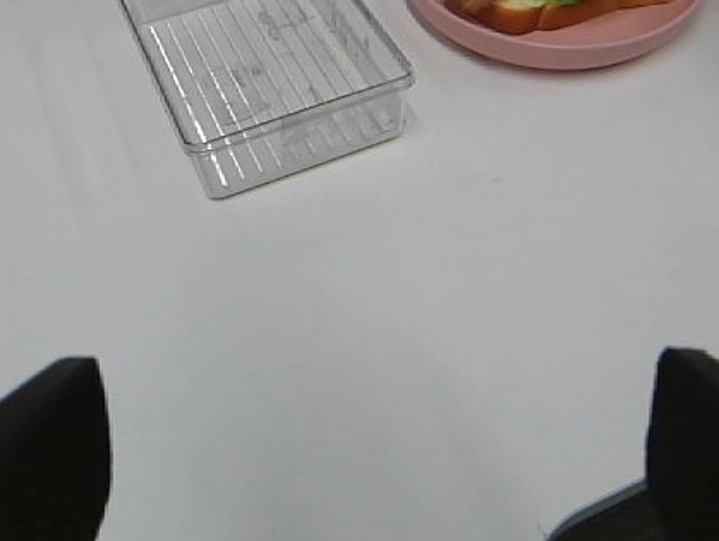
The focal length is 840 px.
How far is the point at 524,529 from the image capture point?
364 mm

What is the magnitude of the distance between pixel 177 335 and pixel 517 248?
18.0 cm

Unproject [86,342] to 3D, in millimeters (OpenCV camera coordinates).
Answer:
(-133, 35, 424)

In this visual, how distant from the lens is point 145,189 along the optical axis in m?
0.48

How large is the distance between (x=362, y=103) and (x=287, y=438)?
7.22 inches

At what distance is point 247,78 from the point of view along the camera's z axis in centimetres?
53.4

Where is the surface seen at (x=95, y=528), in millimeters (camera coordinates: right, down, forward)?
(-36, 34, 120)

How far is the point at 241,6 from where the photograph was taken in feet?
1.89

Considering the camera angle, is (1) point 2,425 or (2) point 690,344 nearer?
(1) point 2,425

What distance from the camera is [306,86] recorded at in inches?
20.72

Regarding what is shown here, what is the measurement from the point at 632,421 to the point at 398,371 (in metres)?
0.11

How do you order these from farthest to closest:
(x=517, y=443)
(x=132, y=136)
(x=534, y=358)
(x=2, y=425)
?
(x=132, y=136) > (x=534, y=358) > (x=517, y=443) > (x=2, y=425)

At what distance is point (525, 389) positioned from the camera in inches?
15.76

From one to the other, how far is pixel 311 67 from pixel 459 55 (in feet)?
0.32

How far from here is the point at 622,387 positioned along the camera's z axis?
399mm

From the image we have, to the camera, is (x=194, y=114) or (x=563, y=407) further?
(x=194, y=114)

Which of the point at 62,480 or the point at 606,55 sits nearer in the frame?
the point at 62,480

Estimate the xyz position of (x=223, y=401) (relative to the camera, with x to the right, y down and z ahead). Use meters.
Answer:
(-0.063, 0.060, 0.402)

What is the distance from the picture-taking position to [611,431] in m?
0.39

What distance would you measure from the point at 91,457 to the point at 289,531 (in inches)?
10.40

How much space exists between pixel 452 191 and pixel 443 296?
0.232 ft

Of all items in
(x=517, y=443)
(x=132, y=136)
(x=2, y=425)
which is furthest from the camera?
(x=132, y=136)

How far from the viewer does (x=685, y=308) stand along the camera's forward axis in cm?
42.3
